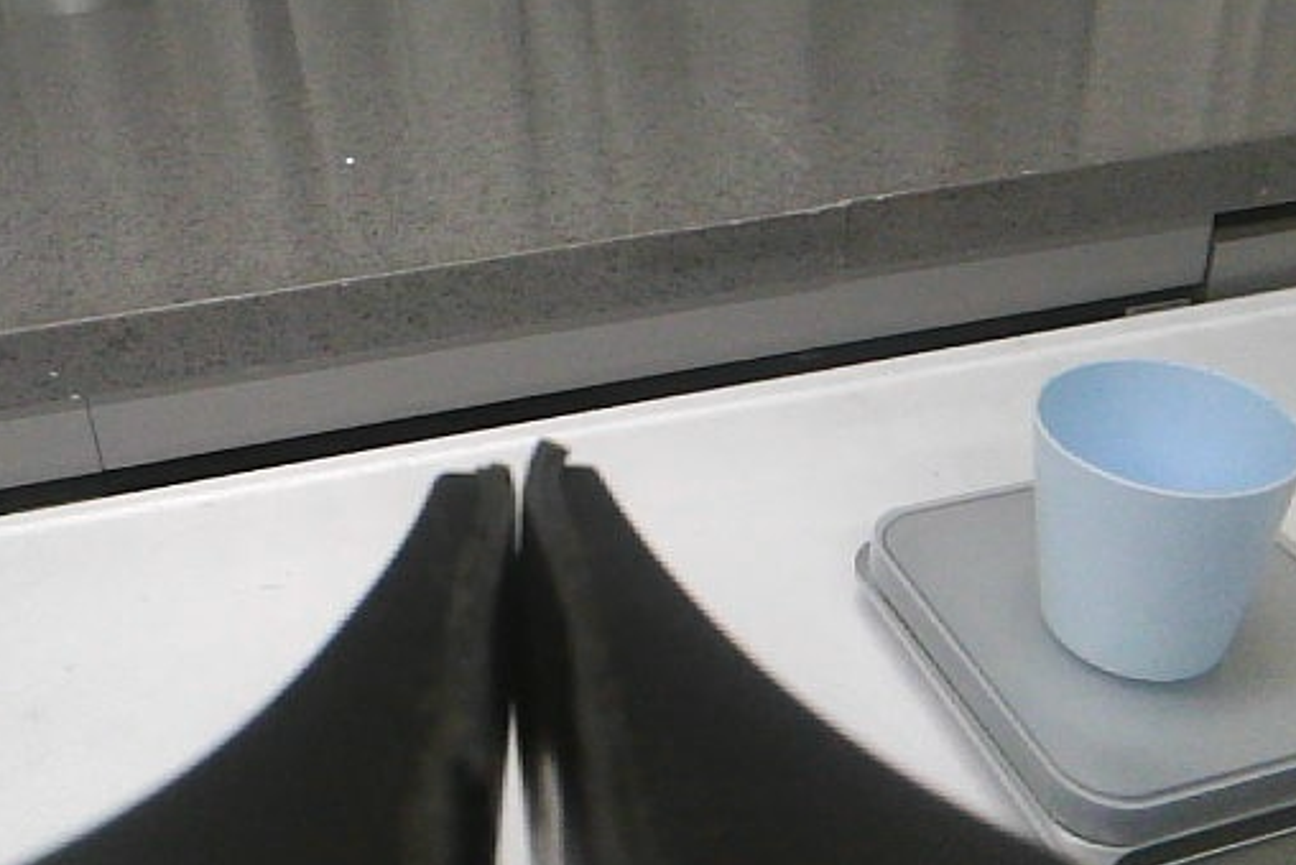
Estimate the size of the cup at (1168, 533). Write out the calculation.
Physical span ≈ 10.1 cm
Edge pixels: (1168, 363), (1168, 680)
Apparent span = 680 - 363 = 317 px
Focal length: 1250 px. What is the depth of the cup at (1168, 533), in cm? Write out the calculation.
Distance = focal length · physical span / apparent span = 1250 · 10.1 / 317 = 39.8 cm
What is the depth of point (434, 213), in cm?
64.5
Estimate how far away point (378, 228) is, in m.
0.631
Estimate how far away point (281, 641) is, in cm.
50.5
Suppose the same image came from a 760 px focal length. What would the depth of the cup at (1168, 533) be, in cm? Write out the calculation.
Distance = focal length · physical span / apparent span = 760 · 10.1 / 317 = 24.2 cm
